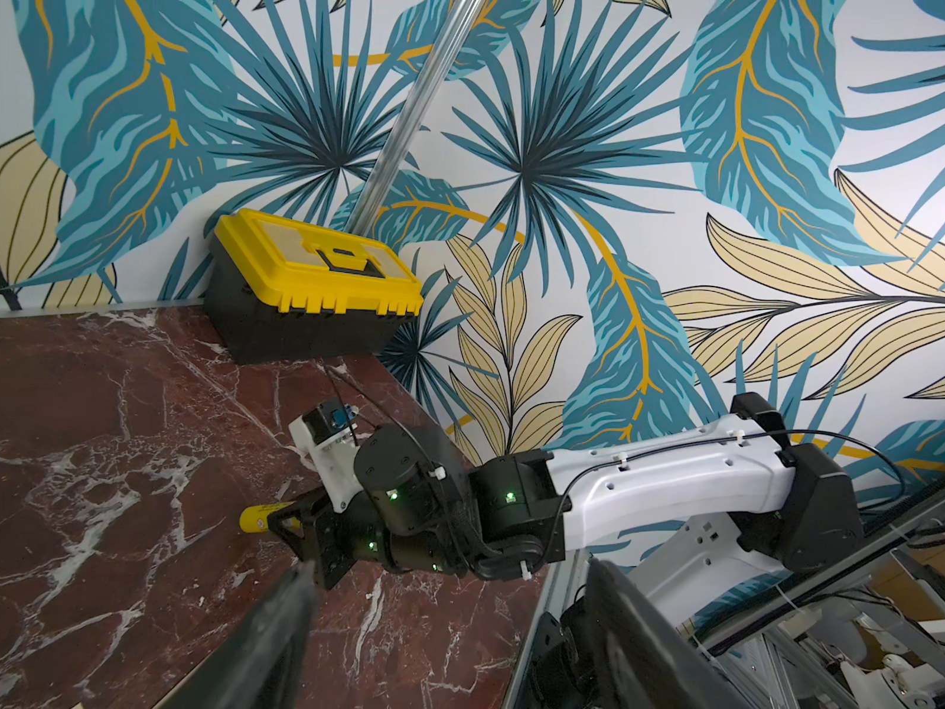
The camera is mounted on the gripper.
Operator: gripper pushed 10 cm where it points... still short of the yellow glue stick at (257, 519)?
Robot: yes
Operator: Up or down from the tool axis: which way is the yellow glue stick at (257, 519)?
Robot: down
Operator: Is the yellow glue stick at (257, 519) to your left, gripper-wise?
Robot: yes
